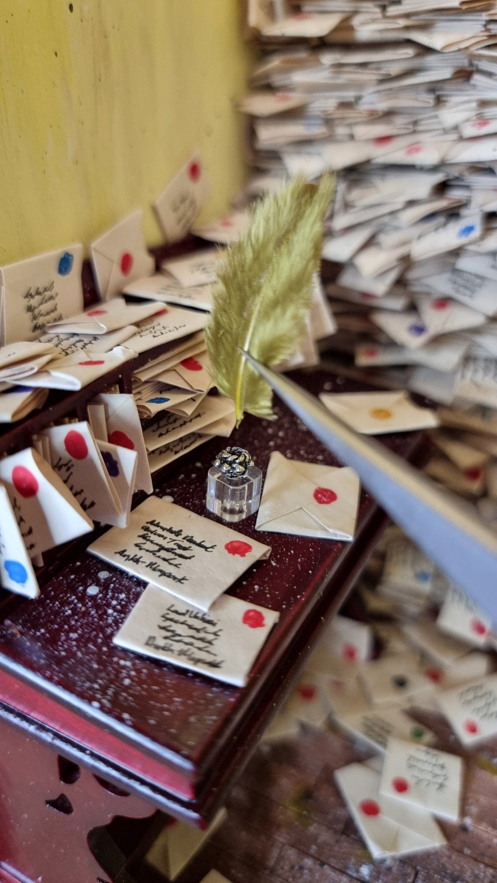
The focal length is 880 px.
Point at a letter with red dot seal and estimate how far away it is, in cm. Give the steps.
Pixel: (198, 633)
Edge pixels: (122, 624), (264, 642)
Size in the image = sqrt((264 - 122)^2 + (642 - 624)^2) = 143 px
True size ≈ 1.3 cm
Distance from the camera = focal length * true size / size in the image = 880 * 1.3 / 143 = 8.0 cm
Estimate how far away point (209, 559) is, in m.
0.090
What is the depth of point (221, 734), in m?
0.076
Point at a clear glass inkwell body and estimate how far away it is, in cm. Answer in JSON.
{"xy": [233, 484], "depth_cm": 9.6}
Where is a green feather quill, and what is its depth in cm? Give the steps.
Pixel: (265, 291)
Edge pixels: (237, 424), (303, 180)
Size in the image = sqrt((303 - 237)^2 + (424 - 180)^2) = 253 px
True size ≈ 2.7 cm
Distance from the camera = focal length * true size / size in the image = 880 * 2.7 / 253 = 9.4 cm
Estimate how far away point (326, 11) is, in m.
0.123
